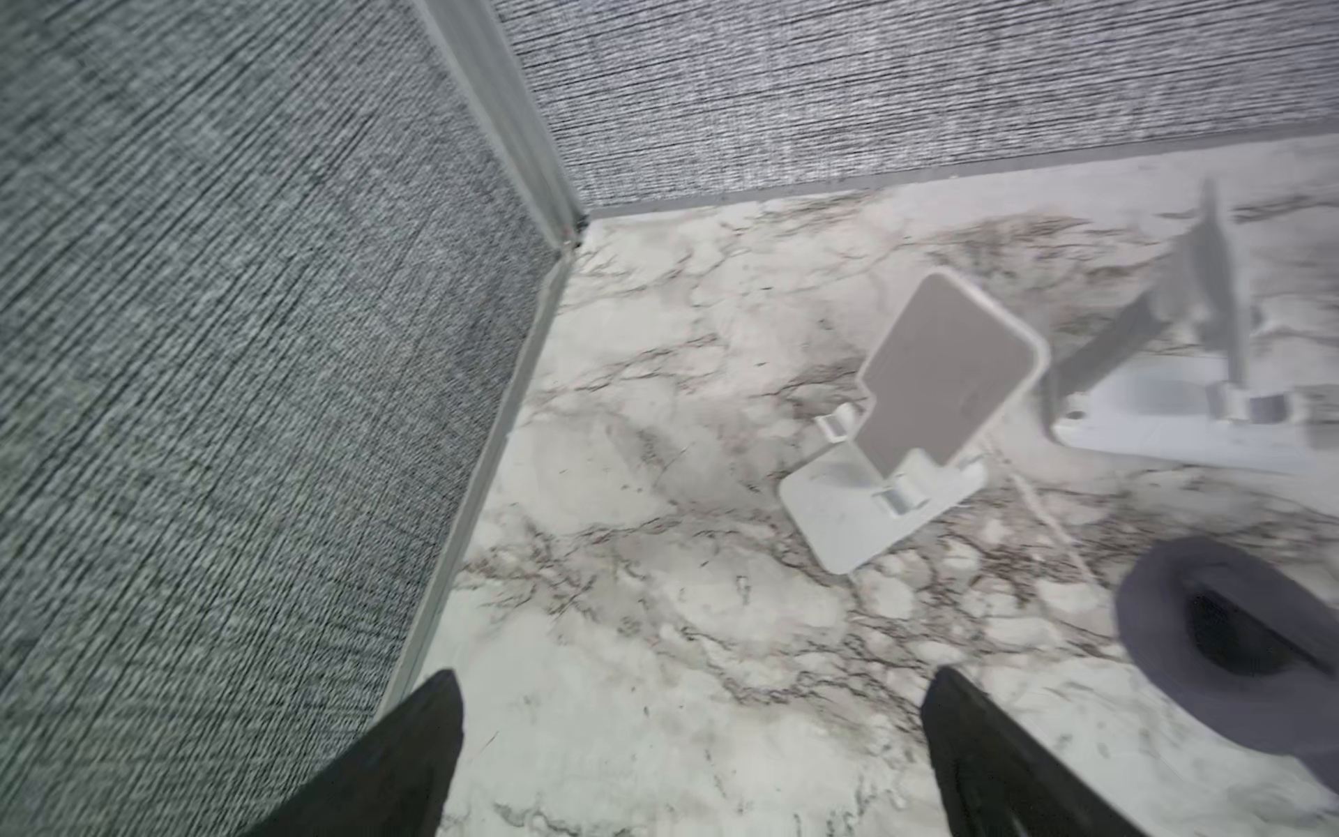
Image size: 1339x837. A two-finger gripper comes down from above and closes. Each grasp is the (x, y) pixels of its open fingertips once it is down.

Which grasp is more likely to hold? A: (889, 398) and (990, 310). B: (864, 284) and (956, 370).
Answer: A

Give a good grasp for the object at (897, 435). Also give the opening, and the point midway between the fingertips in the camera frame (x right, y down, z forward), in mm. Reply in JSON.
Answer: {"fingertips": [[883, 312], [1032, 432]], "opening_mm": 84, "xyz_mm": [119, -27, 214]}

